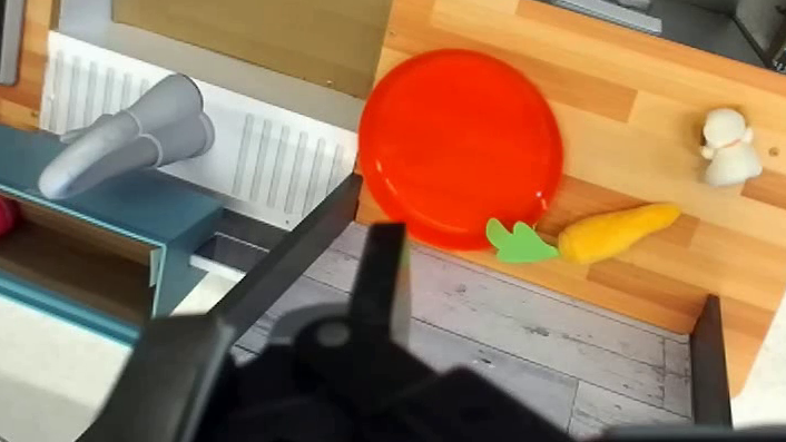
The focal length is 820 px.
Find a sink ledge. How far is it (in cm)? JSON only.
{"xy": [278, 174], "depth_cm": 77.2}
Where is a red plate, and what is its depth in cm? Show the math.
Position in the image: (461, 145)
Edges: (372, 197), (545, 99)
Size in the image = sqrt((545 - 372)**2 + (197 - 99)**2) = 199 px
Physical size ~ 17.9 cm
Depth = focal length * physical size / size in the image = 820 * 17.9 / 199 = 73.8 cm
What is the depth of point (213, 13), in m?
0.848
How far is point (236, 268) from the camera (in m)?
0.678
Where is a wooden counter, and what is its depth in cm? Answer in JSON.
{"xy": [652, 89], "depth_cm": 67.8}
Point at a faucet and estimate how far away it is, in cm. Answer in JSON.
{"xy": [127, 139], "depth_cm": 65.6}
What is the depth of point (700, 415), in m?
0.591
